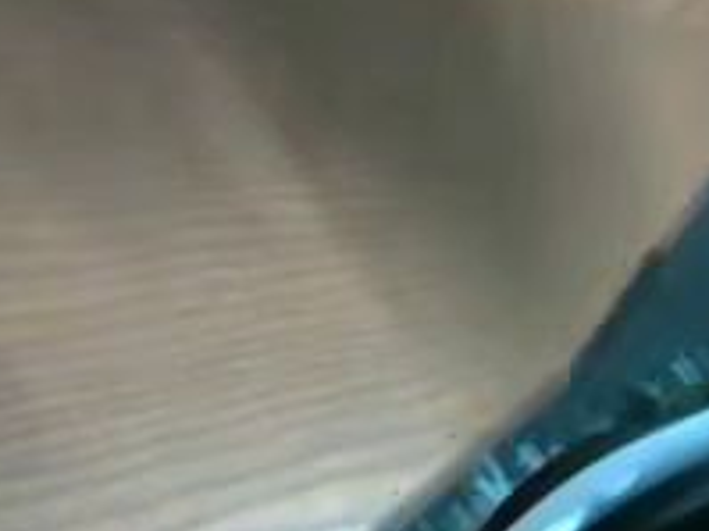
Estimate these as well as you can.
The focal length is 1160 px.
- Is the distance from the camera to pixel (611, 511) greater than the distance to pixel (73, 76)? (yes/no)
- No
- How far is pixel (30, 172) away from pixel (447, 415)? [inches]
- About 7.7 in
- Straight-line distance, pixel (73, 76) to pixel (343, 472)? [inches]
- About 5.9 in
- Is pixel (30, 172) or is pixel (343, 472) the farther one from the camera?
- Pixel (343, 472)
- What's the z-distance of pixel (521, 130) from the camera? [inches]
- About 17.6 in
- Camera-to-pixel (8, 354) range? [inches]
- About 9.8 in
- Could you check if pixel (447, 415) is closer to the camera than 30 in? (yes/no)
- Yes
